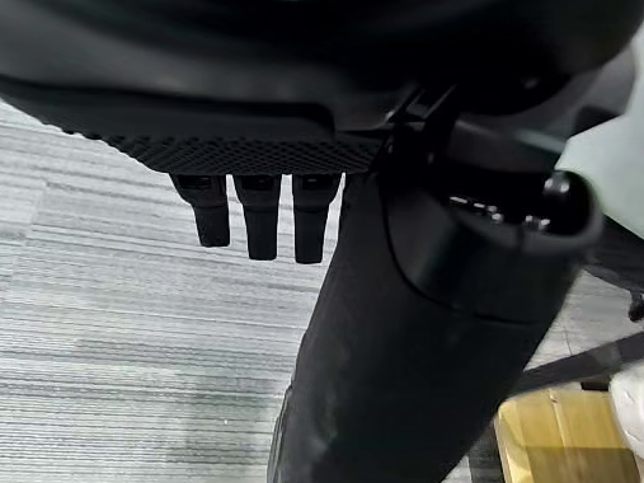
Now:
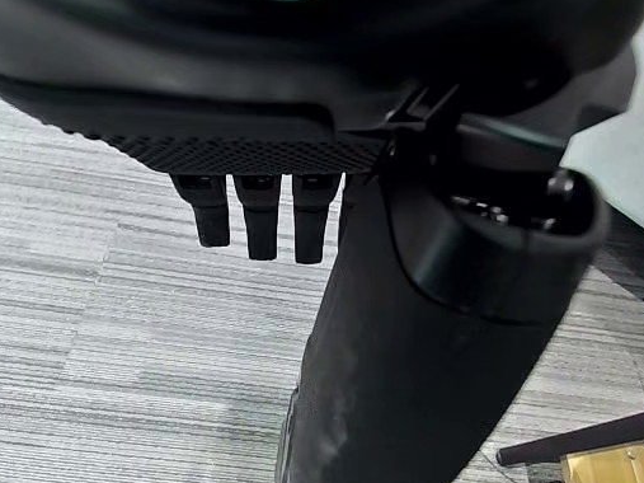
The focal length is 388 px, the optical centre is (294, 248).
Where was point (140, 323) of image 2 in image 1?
[76, 289]
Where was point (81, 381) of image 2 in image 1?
[12, 352]
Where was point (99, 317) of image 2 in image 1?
[29, 283]
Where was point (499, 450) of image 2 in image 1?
hidden
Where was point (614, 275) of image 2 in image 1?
hidden
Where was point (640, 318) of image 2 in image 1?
hidden
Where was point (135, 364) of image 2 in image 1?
[72, 332]
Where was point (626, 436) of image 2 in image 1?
[549, 381]
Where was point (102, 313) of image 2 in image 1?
[32, 279]
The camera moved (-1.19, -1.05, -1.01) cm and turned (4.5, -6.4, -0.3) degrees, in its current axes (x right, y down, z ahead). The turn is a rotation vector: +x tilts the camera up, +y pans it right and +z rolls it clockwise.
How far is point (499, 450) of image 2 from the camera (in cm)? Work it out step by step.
Same point in image 1: hidden, so can't triangulate
Depth ≈ 53.0 cm
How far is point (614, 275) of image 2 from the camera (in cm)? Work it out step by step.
Same point in image 1: hidden, so can't triangulate
Depth ≈ 68.3 cm
